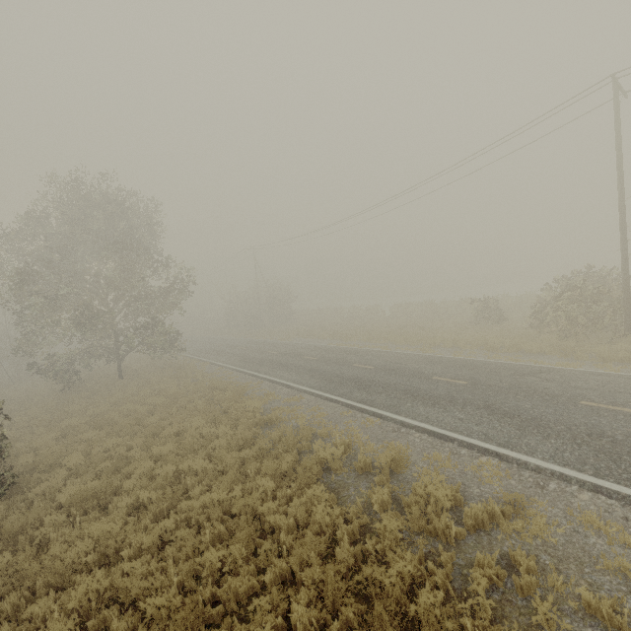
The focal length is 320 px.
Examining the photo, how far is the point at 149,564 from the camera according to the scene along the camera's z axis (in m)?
6.32

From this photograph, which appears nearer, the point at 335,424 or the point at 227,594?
the point at 227,594

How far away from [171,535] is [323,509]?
11.8ft

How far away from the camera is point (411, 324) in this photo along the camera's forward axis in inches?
1097

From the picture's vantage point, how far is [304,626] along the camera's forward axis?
178 inches

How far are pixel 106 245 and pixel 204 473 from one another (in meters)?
18.1

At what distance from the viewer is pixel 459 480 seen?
7.20m

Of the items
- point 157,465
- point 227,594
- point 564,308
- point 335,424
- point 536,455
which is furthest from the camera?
point 564,308

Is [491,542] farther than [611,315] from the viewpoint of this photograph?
No

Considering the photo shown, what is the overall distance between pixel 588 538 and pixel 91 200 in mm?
24234

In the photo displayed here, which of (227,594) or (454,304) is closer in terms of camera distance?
(227,594)

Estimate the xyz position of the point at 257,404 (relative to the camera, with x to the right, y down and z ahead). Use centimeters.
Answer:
(-231, 358, 1265)

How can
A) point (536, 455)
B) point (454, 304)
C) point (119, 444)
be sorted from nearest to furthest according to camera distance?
point (536, 455)
point (119, 444)
point (454, 304)

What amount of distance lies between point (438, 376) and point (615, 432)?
20.4 feet

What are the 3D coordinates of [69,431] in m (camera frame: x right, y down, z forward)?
(-11.09, 5.22, 14.23)

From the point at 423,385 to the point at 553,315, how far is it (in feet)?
30.4

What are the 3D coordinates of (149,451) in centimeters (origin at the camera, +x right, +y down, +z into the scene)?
(-560, 457, 1063)

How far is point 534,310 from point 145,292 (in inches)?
983

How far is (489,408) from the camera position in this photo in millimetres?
9906

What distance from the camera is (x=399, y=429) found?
9953 mm
